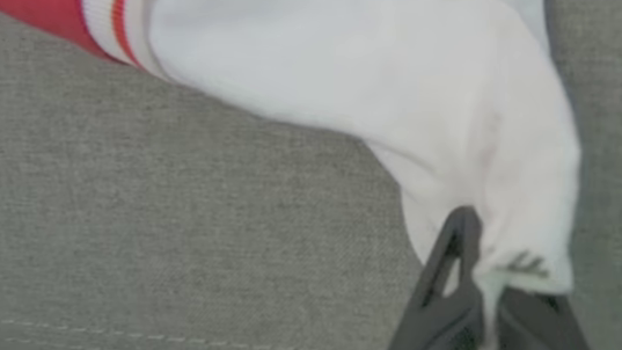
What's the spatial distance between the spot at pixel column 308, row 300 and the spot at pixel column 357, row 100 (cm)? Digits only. 5
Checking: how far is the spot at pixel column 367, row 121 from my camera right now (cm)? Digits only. 12
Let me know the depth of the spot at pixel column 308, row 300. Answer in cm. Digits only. 14
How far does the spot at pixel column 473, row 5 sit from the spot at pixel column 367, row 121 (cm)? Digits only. 3
